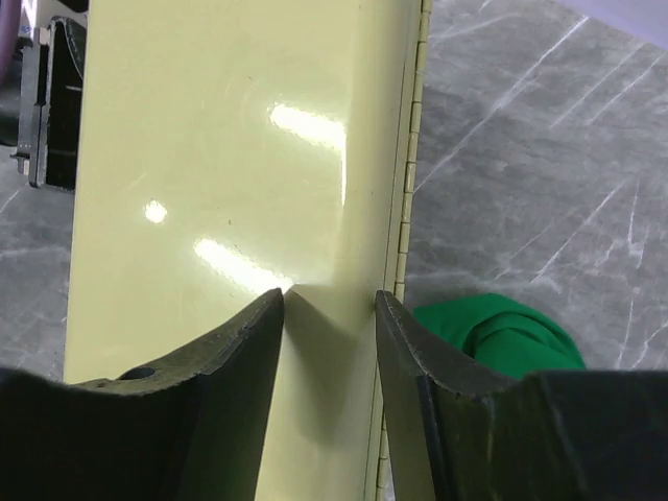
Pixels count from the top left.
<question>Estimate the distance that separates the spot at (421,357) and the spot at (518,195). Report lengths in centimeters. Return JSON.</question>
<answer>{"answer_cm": 27.8}</answer>
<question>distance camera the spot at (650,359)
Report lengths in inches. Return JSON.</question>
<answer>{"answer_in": 12.2}</answer>
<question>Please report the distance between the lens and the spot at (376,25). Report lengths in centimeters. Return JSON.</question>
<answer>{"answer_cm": 14.2}</answer>
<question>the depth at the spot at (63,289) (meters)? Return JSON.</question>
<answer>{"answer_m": 0.397}</answer>
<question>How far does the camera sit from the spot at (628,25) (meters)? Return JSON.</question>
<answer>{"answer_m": 0.311}</answer>
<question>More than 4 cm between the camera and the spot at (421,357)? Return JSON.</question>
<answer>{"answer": true}</answer>
